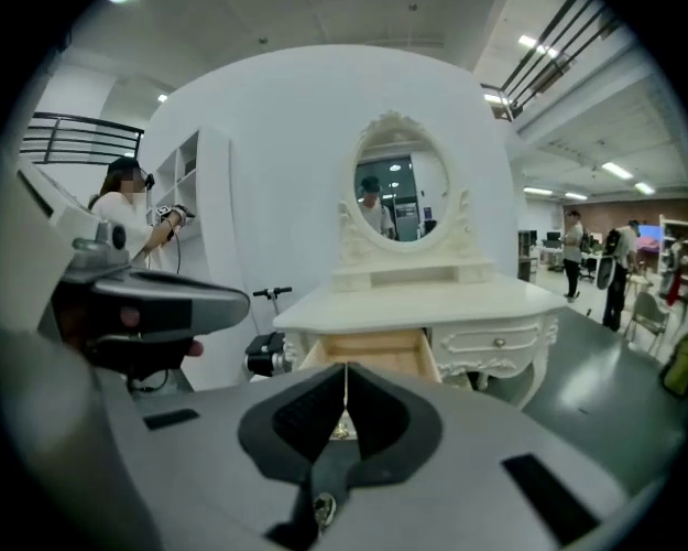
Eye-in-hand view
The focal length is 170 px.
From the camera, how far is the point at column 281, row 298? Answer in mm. 1015
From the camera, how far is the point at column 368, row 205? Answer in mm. 786
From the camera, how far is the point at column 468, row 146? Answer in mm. 577
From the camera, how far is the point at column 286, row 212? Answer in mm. 895
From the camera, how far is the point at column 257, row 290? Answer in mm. 1052
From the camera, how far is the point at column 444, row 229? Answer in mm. 687
